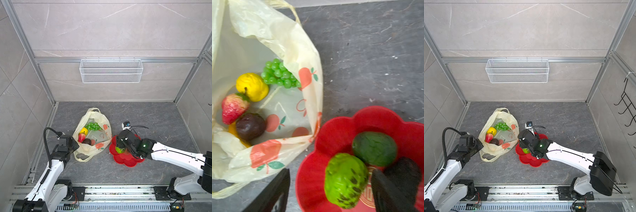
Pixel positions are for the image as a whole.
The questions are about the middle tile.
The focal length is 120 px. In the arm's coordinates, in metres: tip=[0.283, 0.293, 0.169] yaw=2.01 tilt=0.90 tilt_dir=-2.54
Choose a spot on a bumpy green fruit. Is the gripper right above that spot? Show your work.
Bumpy green fruit: at (346, 180)
Going straight down, the gripper lands at: (342, 167)
Error right in the picture ≈ 0.005 m
Error up in the picture ≈ -0.016 m
Picture right, in the arm's axes = (cos(yaw), sin(yaw)) = (cos(2.01), sin(2.01)) = (-0.425, 0.905)
Picture up, in the arm's axes = (-sin(yaw), cos(yaw)) = (-0.905, -0.425)
Move = error right × picture right + error up × picture up = 0.005 × (-0.425, 0.905) + (-0.016) × (-0.905, -0.425) = (0.012, 0.011) m
Goal = tip + move = (0.283, 0.293) + (0.012, 0.011) = (0.295, 0.304) m
Distance to move = √(0.012² + 0.011²) = 0.016 m
Lined up (within 0.02 m)? 0.016 < 0.02, so yes
